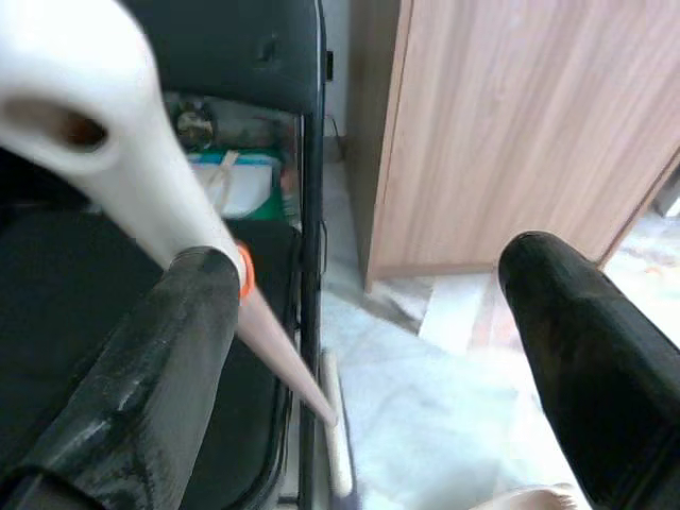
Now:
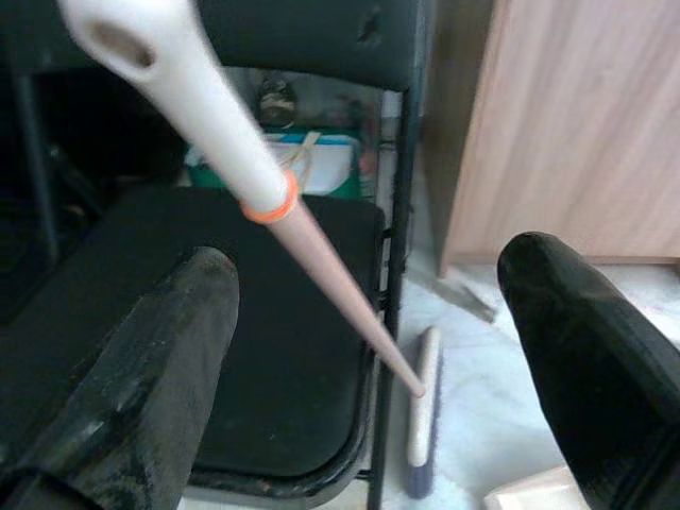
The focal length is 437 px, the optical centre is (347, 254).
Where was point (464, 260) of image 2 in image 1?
[388, 274]
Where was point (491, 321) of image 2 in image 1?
[416, 332]
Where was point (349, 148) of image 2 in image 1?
[269, 167]
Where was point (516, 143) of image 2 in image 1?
[427, 163]
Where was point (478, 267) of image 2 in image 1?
[401, 280]
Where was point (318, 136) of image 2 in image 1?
[236, 156]
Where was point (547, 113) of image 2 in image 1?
[452, 134]
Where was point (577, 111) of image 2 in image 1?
[478, 132]
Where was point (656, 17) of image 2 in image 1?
[536, 51]
